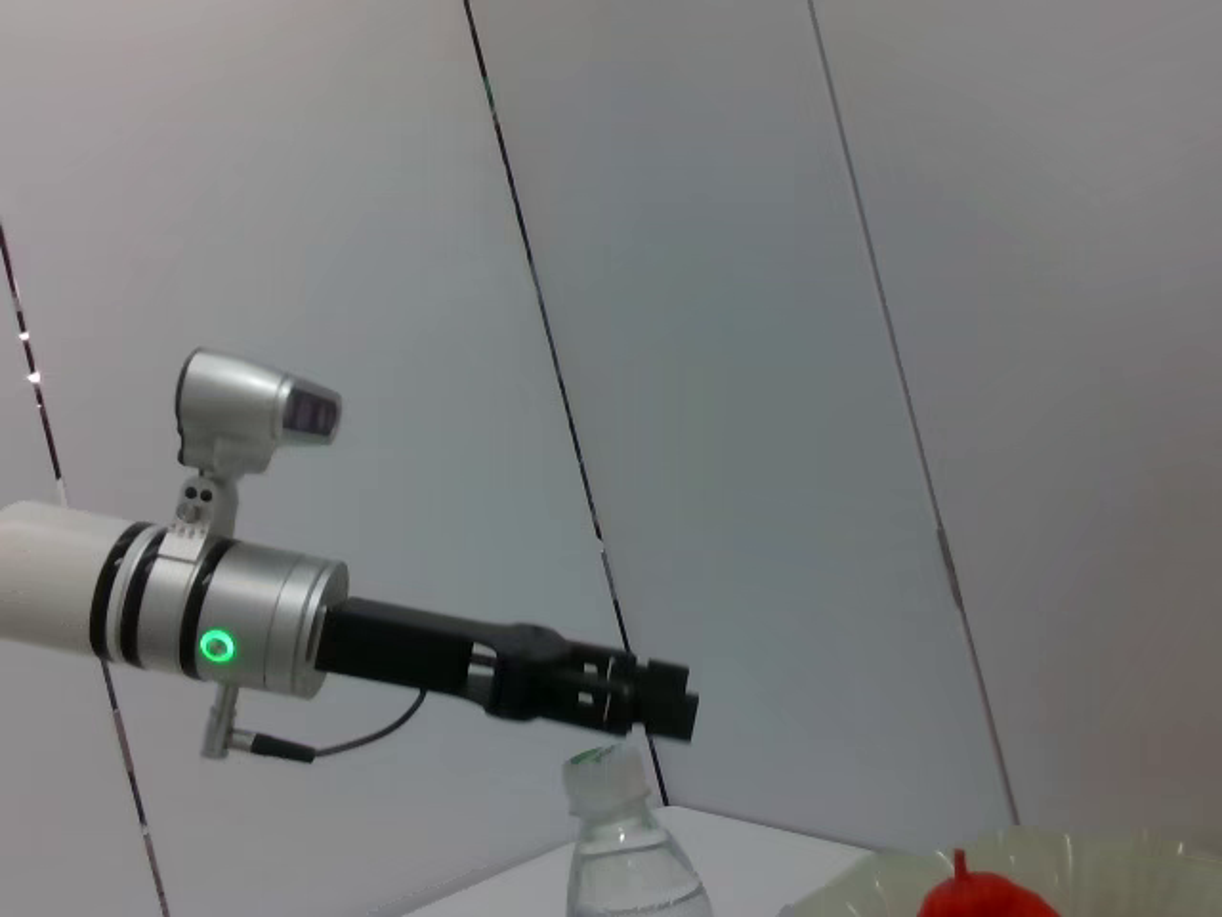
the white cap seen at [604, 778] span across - 3.1 cm
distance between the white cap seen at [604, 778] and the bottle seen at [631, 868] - 3.6 cm
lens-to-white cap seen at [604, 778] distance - 44.9 cm
